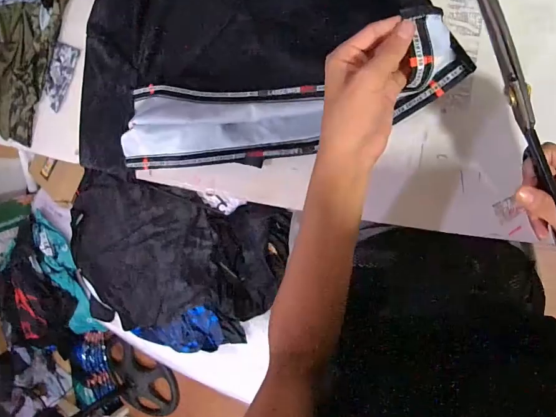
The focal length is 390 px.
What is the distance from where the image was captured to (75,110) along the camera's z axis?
1.867 feet

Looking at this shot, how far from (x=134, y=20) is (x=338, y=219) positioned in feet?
1.437

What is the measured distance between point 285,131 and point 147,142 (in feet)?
0.655

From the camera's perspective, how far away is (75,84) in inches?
22.27

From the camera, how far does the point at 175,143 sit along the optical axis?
49.4 cm

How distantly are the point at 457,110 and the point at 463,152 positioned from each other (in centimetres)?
4.9

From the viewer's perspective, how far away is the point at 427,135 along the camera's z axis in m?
0.408

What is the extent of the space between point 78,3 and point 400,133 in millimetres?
606

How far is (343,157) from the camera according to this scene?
29.5 cm

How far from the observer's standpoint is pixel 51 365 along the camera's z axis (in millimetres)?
1537

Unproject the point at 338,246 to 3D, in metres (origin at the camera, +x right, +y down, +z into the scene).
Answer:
(0.053, 0.034, 0.337)

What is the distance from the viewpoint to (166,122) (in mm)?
487

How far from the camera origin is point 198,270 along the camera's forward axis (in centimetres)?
126.0

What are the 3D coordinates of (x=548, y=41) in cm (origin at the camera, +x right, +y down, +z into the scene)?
(31.8, -19.7, 34.1)

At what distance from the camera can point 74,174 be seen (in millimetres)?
1326

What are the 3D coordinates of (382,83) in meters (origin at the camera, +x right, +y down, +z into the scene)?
(0.077, -0.094, 0.272)
